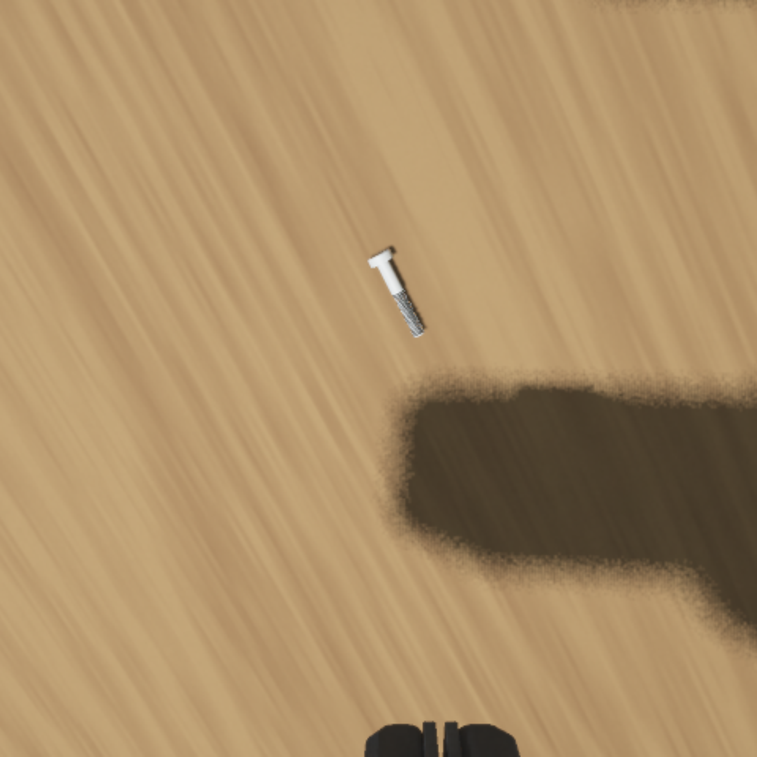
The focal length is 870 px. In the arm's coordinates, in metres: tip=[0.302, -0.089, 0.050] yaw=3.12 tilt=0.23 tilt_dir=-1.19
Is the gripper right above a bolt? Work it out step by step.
Bolt: at (396, 289)
Where the gripper would land: (437, 436)
Error right in the picture ≈ -0.010 m
Error up in the picture ≈ 0.037 m
Picture right, in the arm's axes = (cos(yaw), sin(yaw)) = (cos(3.12), sin(3.12)) = (-1.000, 0.022)
Picture up, in the arm's axes = (-sin(yaw), cos(yaw)) = (-0.022, -1.000)
Move = error right * picture right + error up * picture up = -0.010 * (-1.000, 0.022) + 0.037 * (-0.022, -1.000) = (0.009, -0.037) m
New position = tip + move = (0.302, -0.089) + (0.009, -0.037) = (0.311, -0.126) m
Length of the move = sqrt(0.009^2 + (-0.037)^2) = 0.038 m
Lined up (within 0.02 m)? 0.038 >= 0.02, so no
